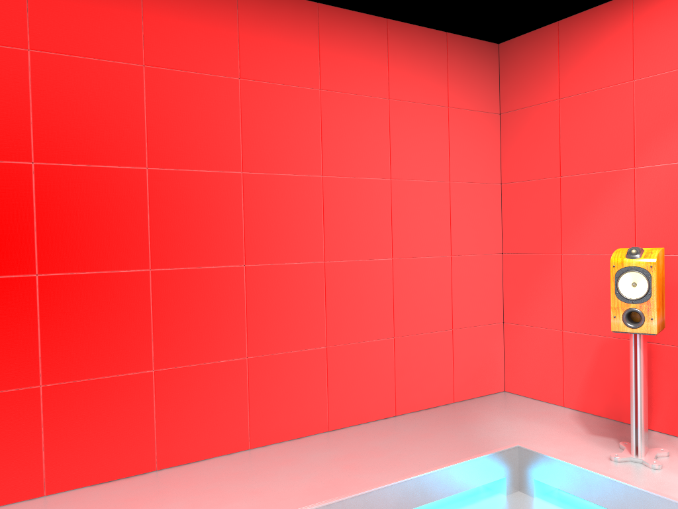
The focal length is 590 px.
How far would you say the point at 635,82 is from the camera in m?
3.36

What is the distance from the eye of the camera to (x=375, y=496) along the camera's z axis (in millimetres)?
2651

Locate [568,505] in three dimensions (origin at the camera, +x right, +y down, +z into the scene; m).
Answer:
(1.17, 1.27, 2.99)

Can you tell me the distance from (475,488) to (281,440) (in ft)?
3.62

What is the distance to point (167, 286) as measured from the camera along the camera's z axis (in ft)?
9.64

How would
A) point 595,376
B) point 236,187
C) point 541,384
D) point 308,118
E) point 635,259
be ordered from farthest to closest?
point 541,384, point 595,376, point 308,118, point 236,187, point 635,259

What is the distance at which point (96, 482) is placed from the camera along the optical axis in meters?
2.77

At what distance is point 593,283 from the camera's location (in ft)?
11.9

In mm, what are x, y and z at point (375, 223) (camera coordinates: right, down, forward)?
(223, -190, 3625)

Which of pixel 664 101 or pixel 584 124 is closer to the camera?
pixel 664 101

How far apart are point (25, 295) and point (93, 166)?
0.66 metres

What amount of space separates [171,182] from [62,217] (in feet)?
1.75

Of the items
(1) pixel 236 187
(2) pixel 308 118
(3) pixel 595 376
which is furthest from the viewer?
(3) pixel 595 376

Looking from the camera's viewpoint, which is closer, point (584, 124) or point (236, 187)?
point (236, 187)

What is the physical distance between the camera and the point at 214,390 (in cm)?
308

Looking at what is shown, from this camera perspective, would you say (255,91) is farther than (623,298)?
Yes

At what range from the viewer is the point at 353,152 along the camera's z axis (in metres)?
3.54

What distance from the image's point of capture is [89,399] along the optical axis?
2749 mm

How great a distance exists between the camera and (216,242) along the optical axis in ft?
10.1

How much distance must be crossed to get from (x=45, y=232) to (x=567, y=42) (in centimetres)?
323

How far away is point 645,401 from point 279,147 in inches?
90.7

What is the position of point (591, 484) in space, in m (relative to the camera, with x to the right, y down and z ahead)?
(1.20, 1.09, 2.79)

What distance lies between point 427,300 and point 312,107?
144 centimetres
